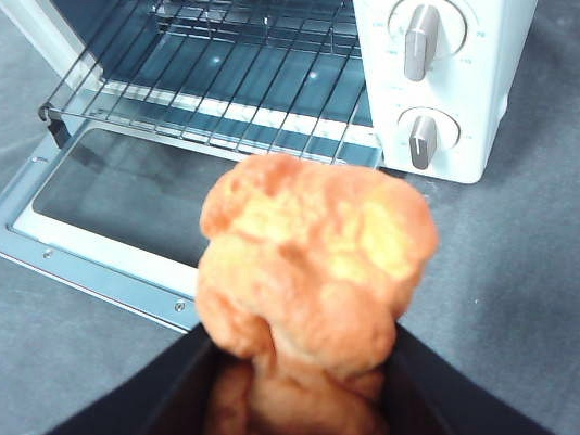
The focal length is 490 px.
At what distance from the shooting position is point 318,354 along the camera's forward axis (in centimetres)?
9.2

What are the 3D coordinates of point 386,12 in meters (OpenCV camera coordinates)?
(0.045, -0.096, 0.227)

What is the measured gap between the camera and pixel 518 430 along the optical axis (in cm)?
7.2

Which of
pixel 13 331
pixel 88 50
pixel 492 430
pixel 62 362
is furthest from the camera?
pixel 88 50

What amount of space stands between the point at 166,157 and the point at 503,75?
11.52 inches

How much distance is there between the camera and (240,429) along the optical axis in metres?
0.10

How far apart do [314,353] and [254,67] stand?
1.276 ft

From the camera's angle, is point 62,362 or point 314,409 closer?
point 314,409

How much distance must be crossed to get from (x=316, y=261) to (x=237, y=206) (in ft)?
0.07

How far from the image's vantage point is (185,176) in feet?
1.42

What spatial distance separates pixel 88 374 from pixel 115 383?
0.080ft

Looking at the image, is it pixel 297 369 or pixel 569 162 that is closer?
pixel 297 369

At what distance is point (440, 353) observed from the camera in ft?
1.00

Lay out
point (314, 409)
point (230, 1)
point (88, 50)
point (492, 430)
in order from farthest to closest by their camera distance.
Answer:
point (230, 1)
point (88, 50)
point (314, 409)
point (492, 430)

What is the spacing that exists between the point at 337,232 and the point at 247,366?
0.109ft

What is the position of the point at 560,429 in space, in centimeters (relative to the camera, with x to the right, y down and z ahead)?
(14.8, 11.6, 26.9)

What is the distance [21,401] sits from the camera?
36.0 cm

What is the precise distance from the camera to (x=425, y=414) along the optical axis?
0.08m

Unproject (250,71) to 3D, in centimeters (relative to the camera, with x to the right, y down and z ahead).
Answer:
(-3.6, -13.2, 43.8)

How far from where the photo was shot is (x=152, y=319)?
1.104 ft

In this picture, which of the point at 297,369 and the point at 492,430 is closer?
the point at 492,430

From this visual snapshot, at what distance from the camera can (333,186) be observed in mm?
102

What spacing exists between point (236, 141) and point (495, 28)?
0.745 ft
